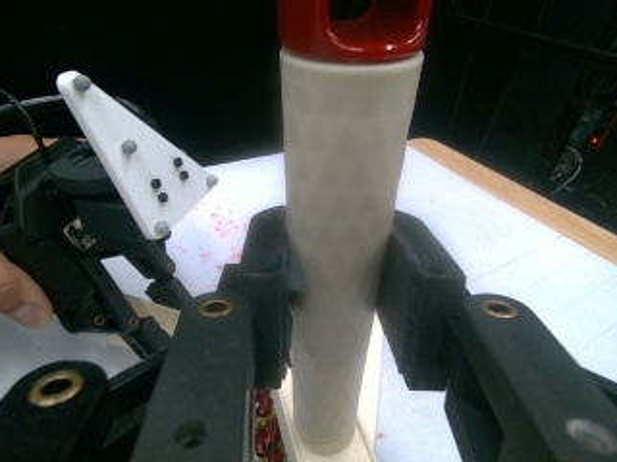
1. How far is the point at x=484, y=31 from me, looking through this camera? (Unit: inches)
47.9 in
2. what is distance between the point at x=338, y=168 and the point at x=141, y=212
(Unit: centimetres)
12.0 cm
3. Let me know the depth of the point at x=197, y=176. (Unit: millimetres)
208 mm
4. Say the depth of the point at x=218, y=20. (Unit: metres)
0.846 m
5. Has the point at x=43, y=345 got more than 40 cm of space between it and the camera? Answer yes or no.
no
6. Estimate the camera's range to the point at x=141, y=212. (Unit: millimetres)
170 mm
